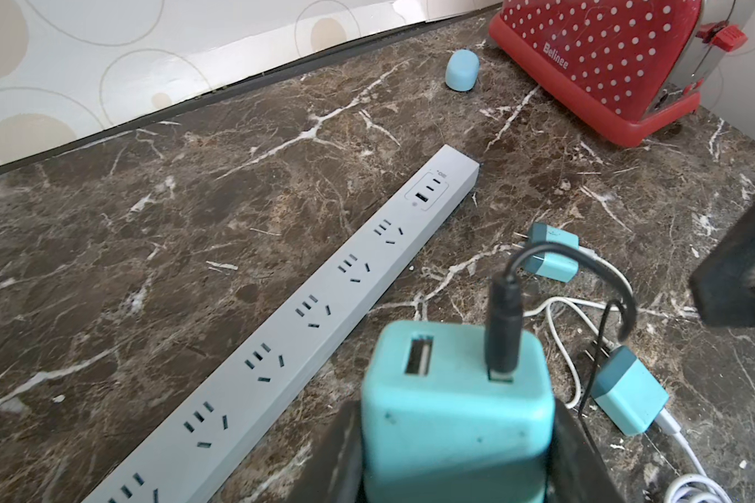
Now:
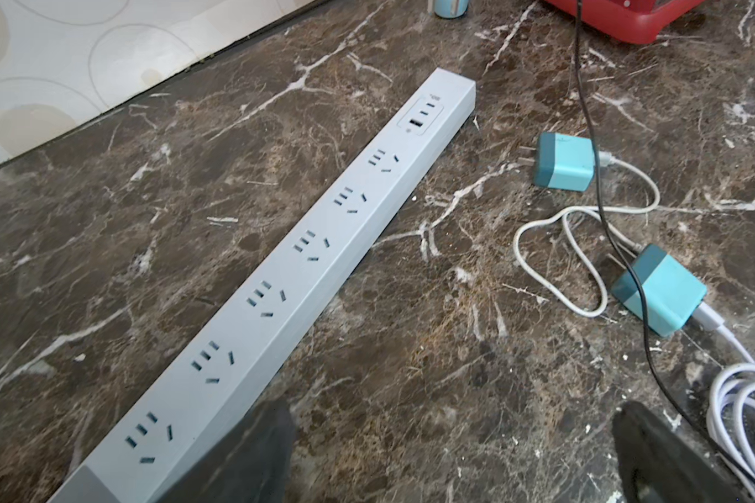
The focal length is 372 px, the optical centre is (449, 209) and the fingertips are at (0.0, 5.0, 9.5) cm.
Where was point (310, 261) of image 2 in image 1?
[310, 327]
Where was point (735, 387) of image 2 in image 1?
[687, 494]
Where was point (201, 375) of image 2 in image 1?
[193, 437]
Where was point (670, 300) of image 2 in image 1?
[636, 404]
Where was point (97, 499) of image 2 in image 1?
out of view
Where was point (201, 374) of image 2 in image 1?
[193, 436]
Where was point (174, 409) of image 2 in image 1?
[162, 472]
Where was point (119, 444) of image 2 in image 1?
out of view
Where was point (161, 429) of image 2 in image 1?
[147, 493]
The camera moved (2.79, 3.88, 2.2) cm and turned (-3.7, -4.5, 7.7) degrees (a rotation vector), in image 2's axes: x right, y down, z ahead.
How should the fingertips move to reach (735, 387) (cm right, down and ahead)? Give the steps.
Same point in image 1: (687, 494)
Lens distortion: small, but non-square pixels can throw off triangulation
Depth ≈ 22.1 cm
Right of the camera ≈ 17.1 cm
Down from the camera ≈ 10.0 cm
Offset = (right, down, depth) − fingertips = (17.1, 10.0, 22.1) − (0.0, 5.0, 9.5) = (17.1, 5.0, 12.6) cm
Between the fingers? no
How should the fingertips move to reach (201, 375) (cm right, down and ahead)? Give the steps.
Same point in image 1: (193, 437)
Lens distortion: small
Corrected for the turn = (193, 437) rotated by (3.7, 4.5, -7.7) degrees = (270, 423)
Disparity in x = 270 − 201 = 69 px
Pixels from centre = 270 − 449 = -179 px
Depth = (focal length × move right − pixels from centre × move ahead) ÷ disparity = (372 × 2.79 − (-179) × 2.2) ÷ 69 = (1037.88 − (-393.8)) ÷ 69 = 1431.68 ÷ 69 = 20.7 cm
Right of the camera ≈ -13.8 cm
Down from the camera ≈ 8.7 cm
Offset = (right, down, depth) − fingertips = (-13.8, 8.7, 20.7) − (0.0, 5.0, 9.5) = (-13.8, 3.7, 11.2) cm
Between the fingers? no
